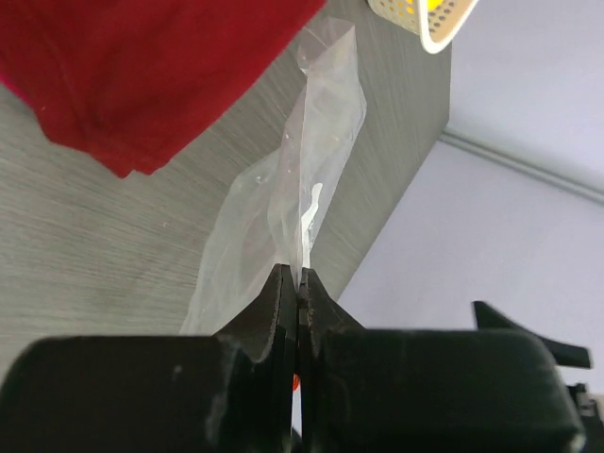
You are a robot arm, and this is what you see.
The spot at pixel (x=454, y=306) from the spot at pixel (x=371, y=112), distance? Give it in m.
Between the spot at pixel (x=454, y=306) and the spot at pixel (x=371, y=112), the distance is 0.520m.

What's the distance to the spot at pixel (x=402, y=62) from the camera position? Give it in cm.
Along the camera's viewing axis, the spot at pixel (x=402, y=62) is 55.7cm out.

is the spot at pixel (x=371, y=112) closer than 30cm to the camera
No.

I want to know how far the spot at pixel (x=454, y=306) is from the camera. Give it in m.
The distance between the lens and the spot at pixel (x=454, y=306) is 0.847m.

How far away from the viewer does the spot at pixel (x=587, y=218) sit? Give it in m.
Along the camera's viewing axis, the spot at pixel (x=587, y=218) is 0.813m out.

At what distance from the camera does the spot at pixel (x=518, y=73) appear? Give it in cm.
Along the camera's viewing axis, the spot at pixel (x=518, y=73) is 66.0cm out.

